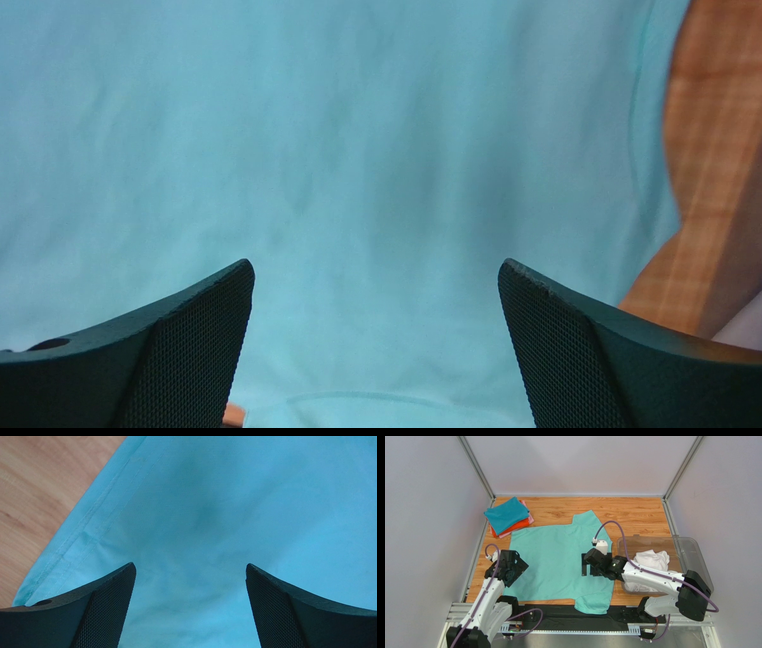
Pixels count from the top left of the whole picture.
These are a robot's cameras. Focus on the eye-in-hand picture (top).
Estimate how far from the lens point (x=515, y=292) is. Use cm. -> ~13.0 centimetres
Depth check: is point (x=711, y=37) in front of point (x=460, y=425) from the camera's point of view? Return a boolean. -> true
What's the depth of the fabric at pixel (x=341, y=161) in this frame? Use cm. -> ~22.2 centimetres
From this vantage point, how far off is point (x=225, y=388)? Use cm. -> ~11.9 centimetres
How far does the camera sit from point (x=11, y=133)? Use cm. -> ~25.3 centimetres
Give the depth of point (x=573, y=287) relative to the camera. Use cm. -> ~21.7 centimetres
So how far away from us is point (x=540, y=158) in this picture? Use cm. -> ~20.4 centimetres
